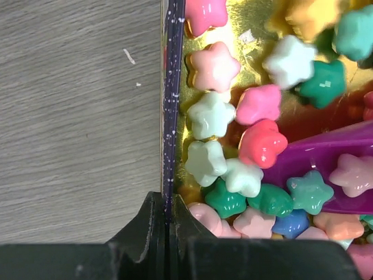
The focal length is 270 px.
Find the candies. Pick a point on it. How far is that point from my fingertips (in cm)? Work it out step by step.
Where the fingertips would meet: at (166, 199), depth ≈ 14.9 cm
Candies: at (260, 140), depth ≈ 14.4 cm
Forward = object depth - fingertip depth = 14.4 - 14.9 = -0.5 cm
Right of the fingertips ≈ 5.0 cm
Down from the fingertips ≈ -3.2 cm
Total distance = √(forward² + right² + down²) = √((-0.5)² + 5.0² + (-3.2)²) = 6.0 cm
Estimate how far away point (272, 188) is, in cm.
15.7
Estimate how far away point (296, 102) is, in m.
0.156
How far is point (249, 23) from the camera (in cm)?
14.7
